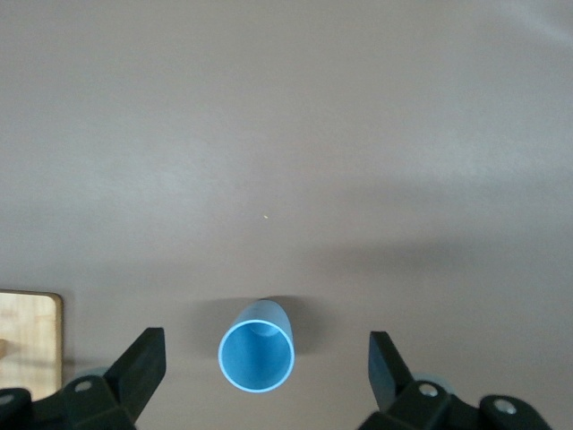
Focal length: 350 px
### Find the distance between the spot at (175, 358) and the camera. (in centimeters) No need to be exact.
47 centimeters

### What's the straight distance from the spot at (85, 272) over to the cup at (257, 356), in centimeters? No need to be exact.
25 centimeters

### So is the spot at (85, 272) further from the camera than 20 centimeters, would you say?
Yes

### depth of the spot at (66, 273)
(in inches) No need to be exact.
18 inches

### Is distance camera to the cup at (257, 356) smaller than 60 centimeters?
Yes

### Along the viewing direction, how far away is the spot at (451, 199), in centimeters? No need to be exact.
44 centimeters

